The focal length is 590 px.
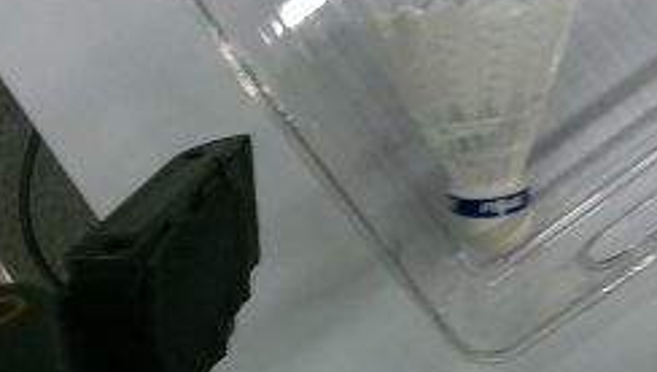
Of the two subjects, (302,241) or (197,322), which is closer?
(197,322)

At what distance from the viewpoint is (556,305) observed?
196 mm

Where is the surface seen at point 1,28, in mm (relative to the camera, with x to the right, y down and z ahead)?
(-122, -60, 240)

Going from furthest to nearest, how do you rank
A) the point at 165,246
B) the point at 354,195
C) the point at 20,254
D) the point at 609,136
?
the point at 20,254
the point at 354,195
the point at 609,136
the point at 165,246

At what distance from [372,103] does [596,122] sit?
0.254 feet

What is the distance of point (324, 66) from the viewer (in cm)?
20.8

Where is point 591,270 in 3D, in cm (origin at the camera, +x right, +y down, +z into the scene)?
(9.0, 3.0, 19.1)

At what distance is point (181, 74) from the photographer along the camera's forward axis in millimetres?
222

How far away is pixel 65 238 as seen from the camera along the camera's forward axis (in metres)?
1.074

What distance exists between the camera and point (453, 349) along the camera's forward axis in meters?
0.206

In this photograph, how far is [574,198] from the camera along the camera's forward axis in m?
0.191

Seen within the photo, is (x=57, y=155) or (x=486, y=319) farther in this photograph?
(x=57, y=155)

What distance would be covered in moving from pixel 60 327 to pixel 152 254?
0.038ft

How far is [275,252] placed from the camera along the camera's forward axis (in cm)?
21.9

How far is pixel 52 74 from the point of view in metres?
0.236

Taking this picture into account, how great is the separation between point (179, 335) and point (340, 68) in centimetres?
14.4

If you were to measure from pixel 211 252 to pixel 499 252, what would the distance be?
5.24 inches
